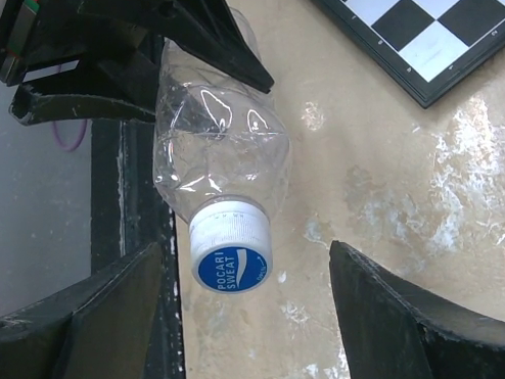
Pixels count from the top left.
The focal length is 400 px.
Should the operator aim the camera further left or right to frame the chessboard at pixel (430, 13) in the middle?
Right.
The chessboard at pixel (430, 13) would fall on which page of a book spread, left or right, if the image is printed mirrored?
Left.
